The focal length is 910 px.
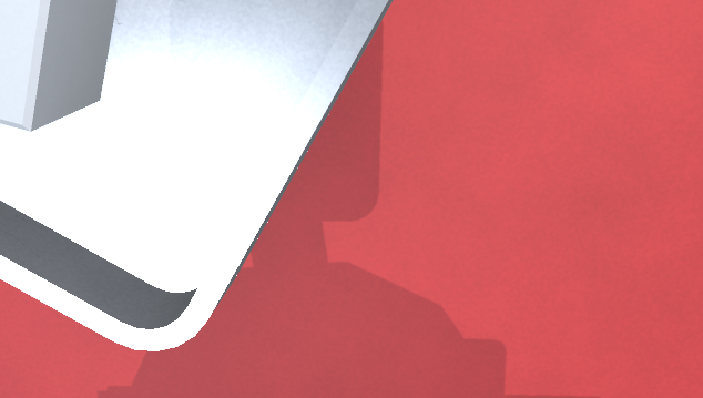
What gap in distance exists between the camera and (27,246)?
17.7cm

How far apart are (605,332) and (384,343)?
0.148 feet

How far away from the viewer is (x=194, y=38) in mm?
173

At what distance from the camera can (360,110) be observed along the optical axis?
0.577 feet

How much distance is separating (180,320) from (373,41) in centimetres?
6.3

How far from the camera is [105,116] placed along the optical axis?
179 mm

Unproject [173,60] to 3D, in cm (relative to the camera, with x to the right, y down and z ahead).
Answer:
(-3.4, -2.6, 17.4)

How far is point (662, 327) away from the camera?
0.181 m

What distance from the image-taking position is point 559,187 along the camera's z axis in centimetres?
17.5

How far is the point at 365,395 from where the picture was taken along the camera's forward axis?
19.3 cm

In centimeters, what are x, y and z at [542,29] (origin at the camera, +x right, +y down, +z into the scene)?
(3.5, -3.1, 16.8)

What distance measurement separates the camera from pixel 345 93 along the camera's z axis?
175 millimetres
